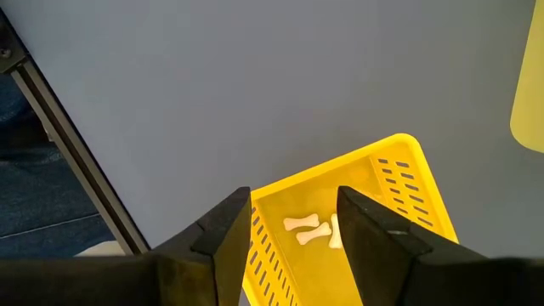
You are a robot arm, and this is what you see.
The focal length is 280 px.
[request] Please say if the yellow basket @ 399,174 is on the left or right of the tool.
A. right
B. left
[reply] A
[request] how much further forward from the fingertips to the yellow basket @ 399,174
A. 52 millimeters
B. 34 millimeters
[reply] A
